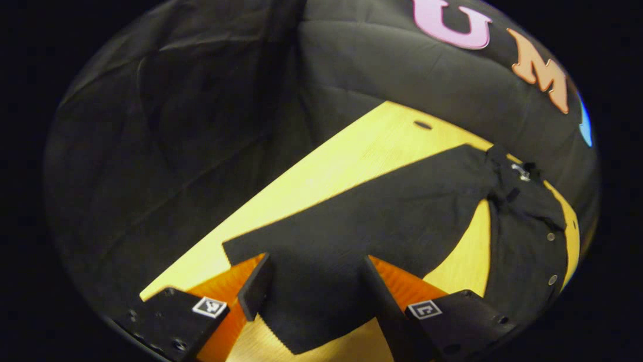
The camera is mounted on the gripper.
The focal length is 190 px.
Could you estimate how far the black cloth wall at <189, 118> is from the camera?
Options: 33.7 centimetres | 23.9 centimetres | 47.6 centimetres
33.7 centimetres
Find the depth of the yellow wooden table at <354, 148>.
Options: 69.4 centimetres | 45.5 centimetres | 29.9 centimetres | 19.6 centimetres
29.9 centimetres
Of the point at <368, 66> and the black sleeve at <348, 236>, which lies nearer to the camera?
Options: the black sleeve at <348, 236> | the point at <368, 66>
the black sleeve at <348, 236>
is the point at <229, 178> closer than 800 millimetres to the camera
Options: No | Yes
Yes
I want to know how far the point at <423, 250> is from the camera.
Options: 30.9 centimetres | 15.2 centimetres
15.2 centimetres
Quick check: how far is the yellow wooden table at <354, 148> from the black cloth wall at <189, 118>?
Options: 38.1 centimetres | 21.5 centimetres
38.1 centimetres
